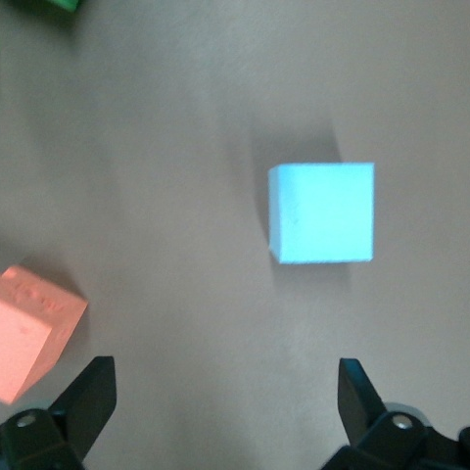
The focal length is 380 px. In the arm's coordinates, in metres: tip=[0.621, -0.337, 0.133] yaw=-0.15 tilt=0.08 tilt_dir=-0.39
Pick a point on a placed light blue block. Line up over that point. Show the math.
Placed light blue block: pixel (320, 201)
Going straight down, the gripper lands at: (224, 299)
Offset right in the picture ≈ 0.061 m
Offset up in the picture ≈ 0.077 m
Picture right, in the arm's axes = (cos(yaw), sin(yaw)) = (cos(-0.15), sin(-0.15)) = (0.989, -0.149)
Picture up, in the arm's axes = (-sin(yaw), cos(yaw)) = (0.149, 0.989)
Move = offset right · picture right + offset up · picture up = 0.061 · (0.989, -0.149) + 0.077 · (0.149, 0.989) = (0.072, 0.067) m
Target = tip + move = (0.621, -0.337) + (0.072, 0.067) = (0.693, -0.270) m
Length of the move = √(0.072² + 0.067²) = 0.098 m
Lined up before moving (within 0.02 m)? 0.098 ≥ 0.02, so no
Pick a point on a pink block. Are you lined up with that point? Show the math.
Pink block: pixel (7, 327)
Going straight down, the gripper lands at: (224, 299)
Offset right in the picture ≈ -0.137 m
Offset up in the picture ≈ 0.002 m
Picture right, in the arm's axes = (cos(yaw), sin(yaw)) = (cos(-0.15), sin(-0.15)) = (0.989, -0.149)
Picture up, in the arm's axes = (-sin(yaw), cos(yaw)) = (0.149, 0.989)
Move = offset right · picture right + offset up · picture up = -0.137 · (0.989, -0.149) + 0.002 · (0.149, 0.989) = (-0.135, 0.022) m
Target = tip + move = (0.621, -0.337) + (-0.135, 0.022) = (0.486, -0.315) m
Length of the move = √((-0.135)² + 0.022²) = 0.137 m
Lined up (within 0.02 m)? 0.137 ≥ 0.02, so no
